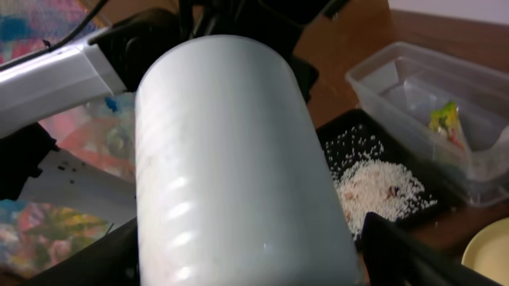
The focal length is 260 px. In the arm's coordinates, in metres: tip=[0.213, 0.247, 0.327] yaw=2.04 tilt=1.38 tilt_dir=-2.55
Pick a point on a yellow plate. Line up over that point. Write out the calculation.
Yellow plate: at (487, 251)
Going straight down, the gripper lands at: (251, 236)
Gap right in the picture: about 0.132 m
Gap up in the picture: about 0.112 m (measured in the arm's xy plane; from this camera angle, the point appears below the landing spot)
Picture right, in the arm's axes = (cos(yaw), sin(yaw)) = (cos(2.04), sin(2.04)) = (-0.452, 0.892)
Picture up, in the arm's axes = (-sin(yaw), cos(yaw)) = (-0.892, -0.452)
Move = gap right * picture right + gap up * picture up = 0.132 * (-0.452, 0.892) + 0.112 * (-0.892, -0.452) = (-0.160, 0.067) m
New position = tip + move = (0.213, 0.247) + (-0.160, 0.067) = (0.053, 0.314) m
Distance to move = sqrt((-0.160)^2 + 0.067^2) = 0.173 m
Lined up to begin with (within 0.02 m)? 0.173 >= 0.02, so no
